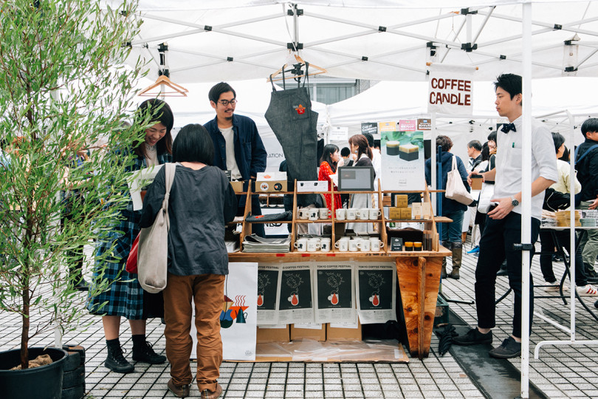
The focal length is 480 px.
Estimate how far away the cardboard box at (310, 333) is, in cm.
419.1
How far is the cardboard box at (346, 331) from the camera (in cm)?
417.6
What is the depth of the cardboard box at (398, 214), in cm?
399.8
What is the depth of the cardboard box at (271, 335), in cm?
417.2
